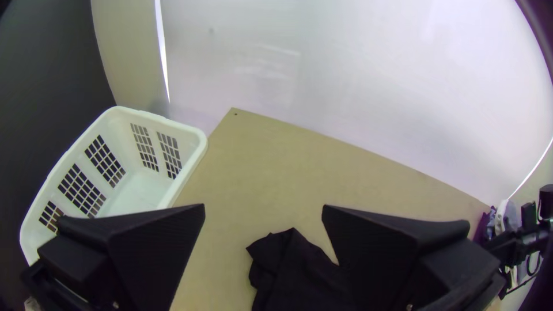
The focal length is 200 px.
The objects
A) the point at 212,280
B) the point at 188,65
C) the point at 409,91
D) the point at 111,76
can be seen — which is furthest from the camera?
the point at 111,76

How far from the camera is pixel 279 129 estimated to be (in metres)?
0.496

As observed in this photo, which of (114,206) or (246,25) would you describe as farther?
(114,206)

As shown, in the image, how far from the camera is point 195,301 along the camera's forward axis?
0.235 m

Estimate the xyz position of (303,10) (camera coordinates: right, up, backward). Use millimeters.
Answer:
(104, 379, -395)

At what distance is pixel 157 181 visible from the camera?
0.626m

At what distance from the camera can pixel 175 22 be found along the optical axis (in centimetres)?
51.2

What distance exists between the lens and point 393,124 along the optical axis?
20.61 inches

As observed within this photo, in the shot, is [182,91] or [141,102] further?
[141,102]

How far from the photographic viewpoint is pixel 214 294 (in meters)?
0.248

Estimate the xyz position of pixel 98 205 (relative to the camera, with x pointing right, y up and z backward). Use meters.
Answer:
(-0.564, -0.158, -0.494)

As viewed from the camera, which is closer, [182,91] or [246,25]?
[246,25]

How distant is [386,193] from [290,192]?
0.779ft

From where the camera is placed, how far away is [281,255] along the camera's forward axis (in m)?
0.281

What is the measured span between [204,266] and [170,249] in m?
0.253

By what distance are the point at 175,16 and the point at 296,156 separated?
23.73 inches

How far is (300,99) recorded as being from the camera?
0.595 metres

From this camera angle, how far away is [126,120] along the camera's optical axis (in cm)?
50.3

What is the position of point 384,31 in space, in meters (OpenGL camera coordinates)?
(0.307, 0.321, -0.353)

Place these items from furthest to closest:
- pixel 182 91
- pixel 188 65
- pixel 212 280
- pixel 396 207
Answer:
pixel 182 91, pixel 188 65, pixel 396 207, pixel 212 280

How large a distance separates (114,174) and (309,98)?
2.327ft

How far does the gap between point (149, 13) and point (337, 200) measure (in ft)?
2.832

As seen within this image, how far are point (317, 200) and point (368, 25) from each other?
0.446 meters
